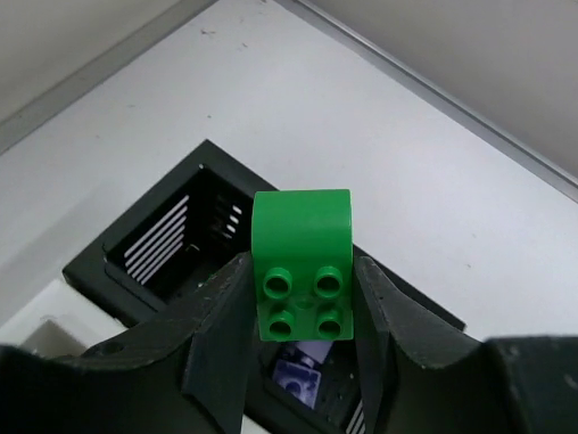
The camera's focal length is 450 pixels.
true width of the green plastic brick (centimeters): 3.0
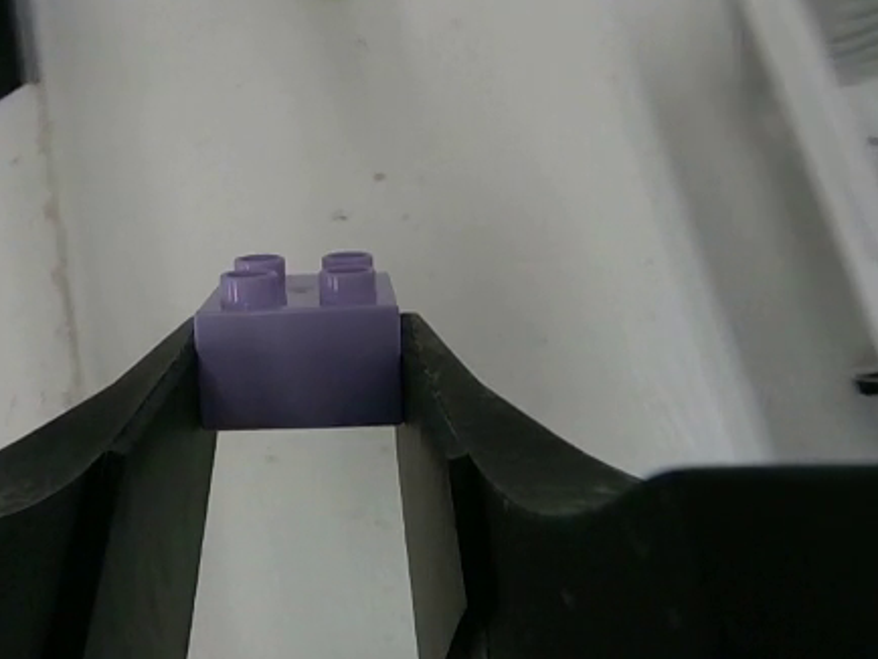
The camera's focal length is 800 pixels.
true width of the lavender brick near <298, 350> (centimeters): 3.2
